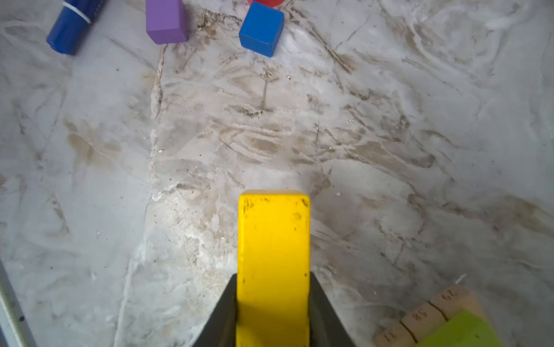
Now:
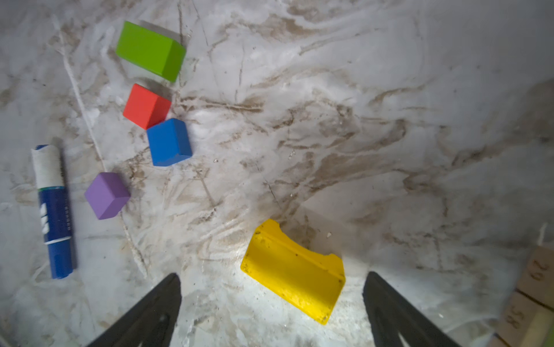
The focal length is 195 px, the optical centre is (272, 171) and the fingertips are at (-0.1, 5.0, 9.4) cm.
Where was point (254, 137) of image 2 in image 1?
[331, 86]
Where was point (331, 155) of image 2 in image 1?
[376, 143]
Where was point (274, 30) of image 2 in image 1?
[397, 28]
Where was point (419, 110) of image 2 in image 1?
[446, 159]
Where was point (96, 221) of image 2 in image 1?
[134, 32]
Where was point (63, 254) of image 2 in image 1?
[73, 30]
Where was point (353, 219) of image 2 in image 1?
[361, 196]
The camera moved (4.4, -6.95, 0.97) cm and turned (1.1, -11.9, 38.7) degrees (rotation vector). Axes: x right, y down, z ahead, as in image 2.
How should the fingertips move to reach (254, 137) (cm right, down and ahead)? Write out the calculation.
Match in image 1: (331, 86)
Lens distortion: small
Without the rotation = (331, 86) rotated by (-1.1, 11.9, -38.7) degrees = (304, 54)
Shift in y = 54 - 137 = -83 px
Pixels from centre = 54 - 171 = -117 px
Depth = (focal length * move down - pixels from centre * move ahead) / shift = (195 * (-6.95) - (-117) * 0.97) / (-83) = (-1355.25 - (-113.49)) / (-83) = -1241.76 / (-83) = 15.0 cm
Right of the camera ~ -1.4 cm
Down from the camera ~ -2.4 cm
Offset = (right, down, depth) - fingertips = (-1.4, -2.4, 15.0) - (-0.1, 5.0, 9.4) = (-1.3, -7.4, 5.6) cm
Is that point where the fingertips would close? no
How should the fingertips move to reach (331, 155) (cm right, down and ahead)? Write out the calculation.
Match in image 1: (376, 143)
Lens distortion: small
Without the rotation = (376, 143) rotated by (-1.1, 11.9, -38.7) degrees = (384, 63)
Shift in y = 63 - 155 = -92 px
Pixels from centre = 63 - 171 = -108 px
Depth = (focal length * move down - pixels from centre * move ahead) / shift = (195 * (-6.95) - (-108) * 0.97) / (-92) = (-1355.25 - (-104.76)) / (-92) = -1250.49 / (-92) = 13.6 cm
Right of the camera = (x - centre x) * depth / focal length = (331 - 272) * 13.6 / 195 = 4.1 cm
Down from the camera = (y - centre y) * depth / focal length = (155 - 171) * 13.6 / 195 = -1.1 cm
Offset = (right, down, depth) - fingertips = (4.1, -1.1, 13.6) - (-0.1, 5.0, 9.4) = (4.2, -6.1, 4.2) cm
Is that point where the fingertips would close? no
